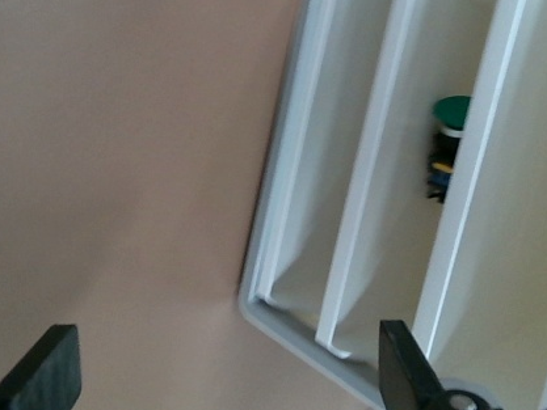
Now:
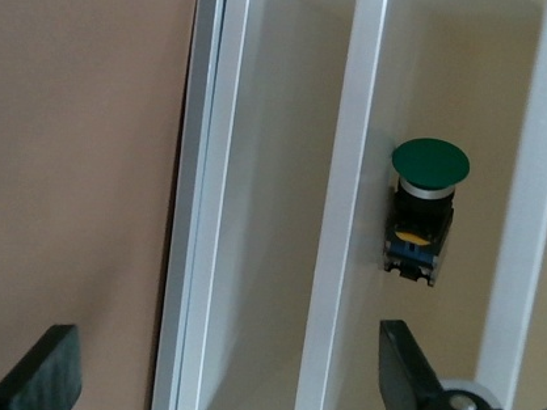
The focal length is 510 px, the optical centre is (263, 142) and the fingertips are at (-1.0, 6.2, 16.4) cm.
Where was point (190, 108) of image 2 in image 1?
[289, 69]
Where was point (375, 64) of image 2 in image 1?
[402, 42]
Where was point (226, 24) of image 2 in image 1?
[319, 10]
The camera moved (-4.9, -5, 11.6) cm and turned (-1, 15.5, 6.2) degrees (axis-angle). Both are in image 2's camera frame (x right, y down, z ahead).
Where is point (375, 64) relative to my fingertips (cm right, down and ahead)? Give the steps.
Same point in image 1: (402, 42)
Lens distortion: small
With the camera's turn undone = (402, 42) rotated by (1, -15.5, -6.2) degrees = (250, 29)
Shift in x = 250 - 375 = -125 px
Pixels from centre = 250 - 263 = -13 px
Depth = (focal length * move right - pixels from centre * move ahead) / shift = (510 * (-4.9) - (-13) * 11.6) / (-125) = (-2499 - (-150.8)) / (-125) = -2348.2 / (-125) = 18.8 cm
Right of the camera = (x - centre x) * depth / focal length = (375 - 263) * 18.8 / 510 = 4.1 cm
Down from the camera = (y - centre y) * depth / focal length = (64 - 142) * 18.8 / 510 = -2.9 cm
From the fingertips = (right, down, depth) - fingertips = (4.1, -2.9, 18.8) - (-1.0, 6.2, 16.4) = (5.1, -9.1, 2.4) cm
Would the fingertips close on that exact spot? no
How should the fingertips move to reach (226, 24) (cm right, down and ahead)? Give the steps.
Same point in image 1: (319, 10)
Lens distortion: small
With the camera's turn undone = (319, 10) rotated by (1, -15.5, -6.2) degrees = (165, 1)
Shift in x = 165 - 226 = -61 px
Pixels from centre = 165 - 263 = -98 px
Depth = (focal length * move right - pixels from centre * move ahead) / shift = (510 * (-4.9) - (-98) * 11.6) / (-61) = (-2499 - (-1136.8)) / (-61) = -1362.2 / (-61) = 22.3 cm
Right of the camera = (x - centre x) * depth / focal length = (226 - 263) * 22.3 / 510 = -1.6 cm
Down from the camera = (y - centre y) * depth / focal length = (24 - 142) * 22.3 / 510 = -5.2 cm
From the fingertips = (right, down, depth) - fingertips = (-1.6, -5.2, 22.3) - (-1.0, 6.2, 16.4) = (-0.6, -11.4, 5.9) cm
Would the fingertips close on that exact spot? no
